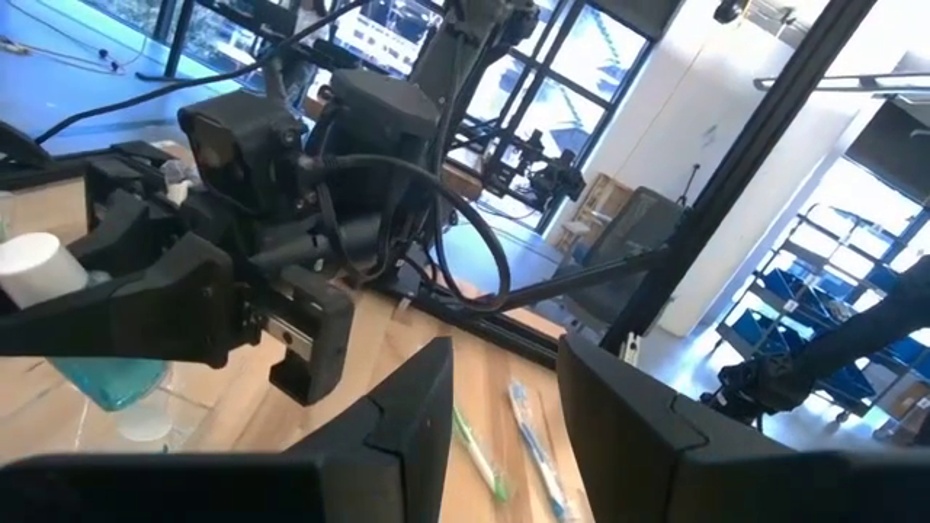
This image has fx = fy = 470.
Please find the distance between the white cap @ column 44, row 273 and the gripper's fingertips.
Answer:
18.9 centimeters.
